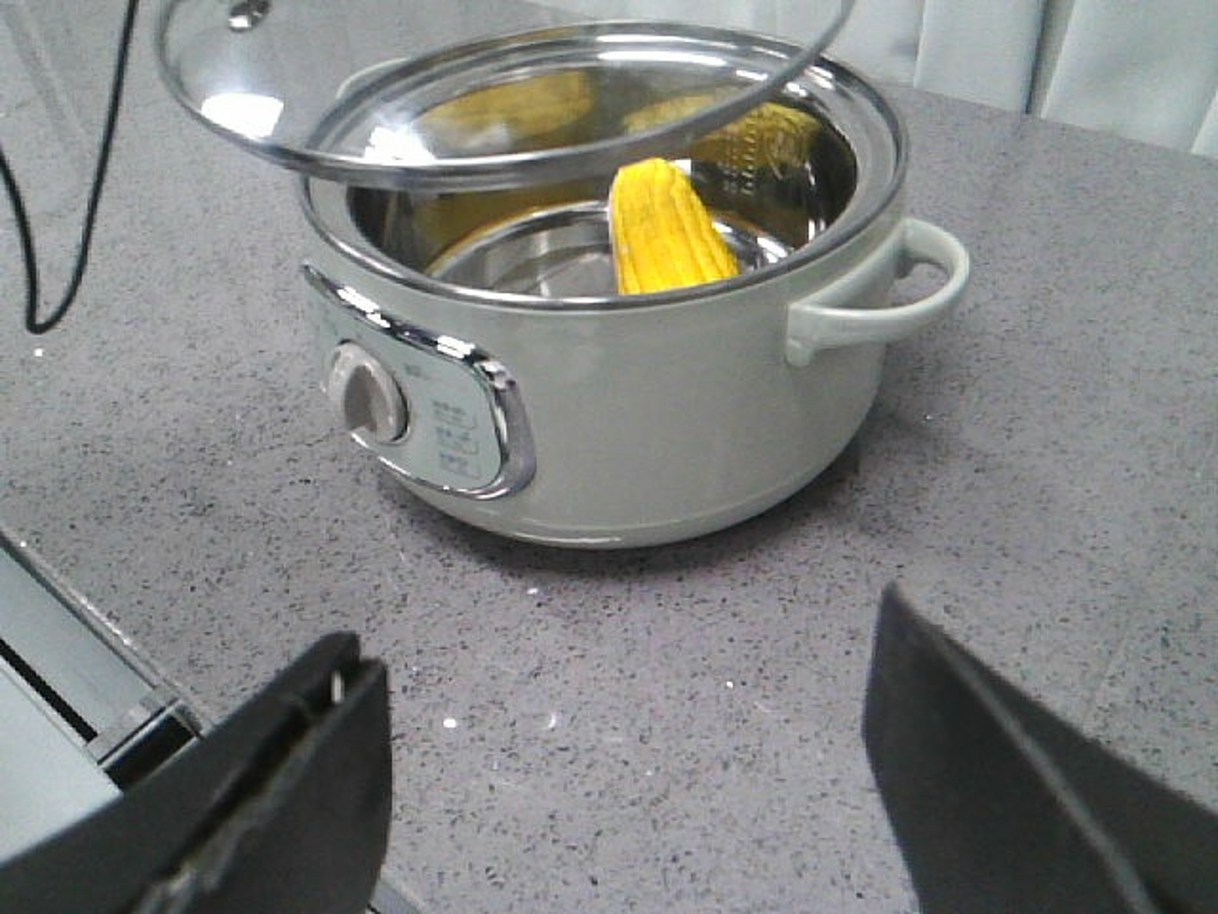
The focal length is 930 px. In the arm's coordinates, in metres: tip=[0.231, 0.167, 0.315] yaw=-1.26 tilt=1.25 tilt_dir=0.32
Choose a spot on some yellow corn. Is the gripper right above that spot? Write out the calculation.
Yellow corn: pixel (667, 229)
Where the gripper would land: below the image
Error right in the image ≈ 0.019 m
Error up in the image ≈ 0.294 m
Image right, in the arm's axes = (cos(yaw), sin(yaw)) = (cos(-1.26), sin(-1.26)) = (0.306, -0.952)
Image up, in the arm's axes = (-sin(yaw), cos(yaw)) = (0.952, 0.306)
Move = error right × image right + error up × image up = 0.019 × (0.306, -0.952) + 0.294 × (0.952, 0.306) = (0.286, 0.072) m
Target = tip + move = (0.231, 0.167) + (0.286, 0.072) = (0.517, 0.239) m
Length of the move = √(0.286² + 0.072²) = 0.295 m
Lined up (within 0.02 m)? 0.295 ≥ 0.02, so no
